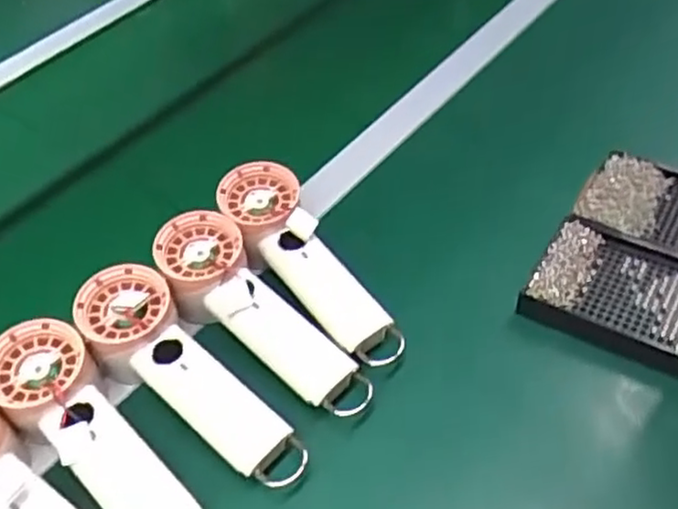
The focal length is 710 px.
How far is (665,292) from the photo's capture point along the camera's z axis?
49.5cm

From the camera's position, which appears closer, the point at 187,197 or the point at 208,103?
the point at 208,103

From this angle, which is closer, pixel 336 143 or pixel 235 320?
pixel 235 320

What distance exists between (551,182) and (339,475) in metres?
0.436

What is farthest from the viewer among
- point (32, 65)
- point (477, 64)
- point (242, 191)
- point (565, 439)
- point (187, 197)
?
point (187, 197)

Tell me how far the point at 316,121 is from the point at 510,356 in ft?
1.947

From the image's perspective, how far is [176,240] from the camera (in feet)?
1.716

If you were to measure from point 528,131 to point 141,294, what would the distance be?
453mm

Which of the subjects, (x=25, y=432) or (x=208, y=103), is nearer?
(x=25, y=432)

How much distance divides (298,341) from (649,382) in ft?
0.772

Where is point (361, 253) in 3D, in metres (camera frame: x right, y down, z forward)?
(0.019, -0.001, 0.574)

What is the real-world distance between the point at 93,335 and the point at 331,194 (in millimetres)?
259

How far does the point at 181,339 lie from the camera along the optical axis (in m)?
0.489

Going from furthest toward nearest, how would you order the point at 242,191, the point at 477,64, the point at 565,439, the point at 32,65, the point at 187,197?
the point at 187,197 > the point at 32,65 > the point at 477,64 > the point at 242,191 > the point at 565,439

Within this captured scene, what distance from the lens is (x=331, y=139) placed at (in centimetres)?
105.4

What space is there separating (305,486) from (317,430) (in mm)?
35

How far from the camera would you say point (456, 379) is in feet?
1.621

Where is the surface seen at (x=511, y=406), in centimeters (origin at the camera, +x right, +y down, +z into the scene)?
(11.8, 10.3, 48.0)

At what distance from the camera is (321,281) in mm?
520

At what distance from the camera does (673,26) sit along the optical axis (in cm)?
84.9

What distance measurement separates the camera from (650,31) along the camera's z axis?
2.742 ft

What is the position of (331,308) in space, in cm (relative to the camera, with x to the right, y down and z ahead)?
(-0.5, 3.8, 50.6)

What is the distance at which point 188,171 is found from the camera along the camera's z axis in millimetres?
989
